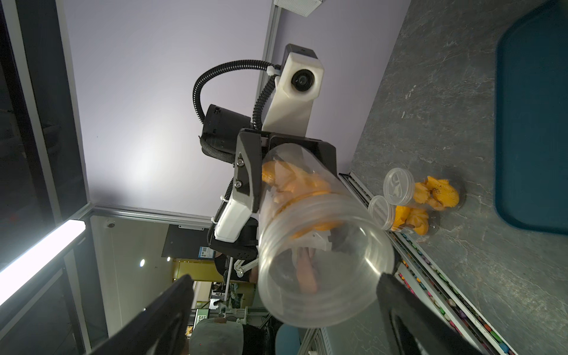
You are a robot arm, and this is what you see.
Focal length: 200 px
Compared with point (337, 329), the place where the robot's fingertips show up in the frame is higher.
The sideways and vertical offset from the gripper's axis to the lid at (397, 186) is 0.199 meters right and 0.094 meters down.
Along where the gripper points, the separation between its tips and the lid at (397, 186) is 0.250 meters.
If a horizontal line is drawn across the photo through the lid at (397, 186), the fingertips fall below it.
